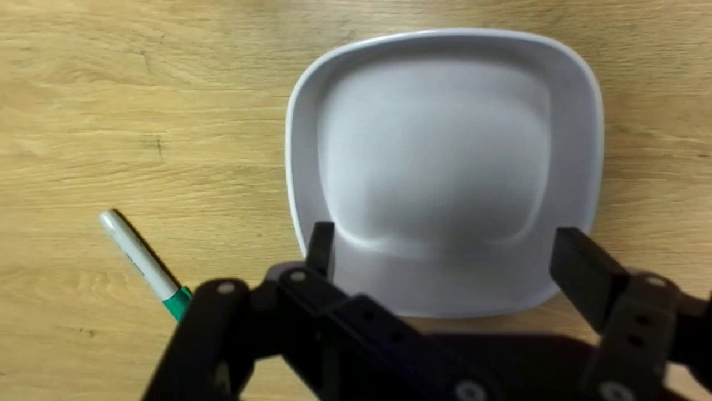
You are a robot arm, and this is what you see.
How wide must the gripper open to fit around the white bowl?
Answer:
6.9 in
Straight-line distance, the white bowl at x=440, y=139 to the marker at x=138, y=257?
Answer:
10.2 in
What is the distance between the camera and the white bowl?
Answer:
11.4 in
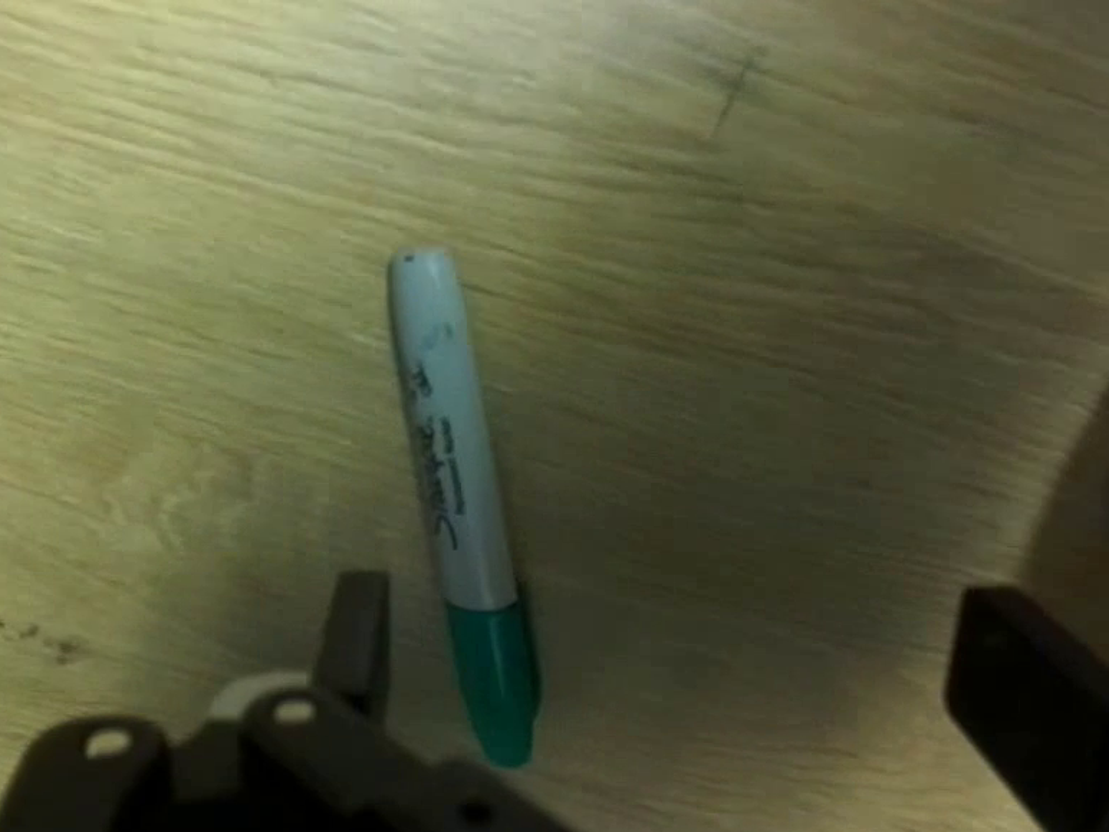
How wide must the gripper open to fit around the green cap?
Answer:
0.8 in
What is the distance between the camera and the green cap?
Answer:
10.6 in
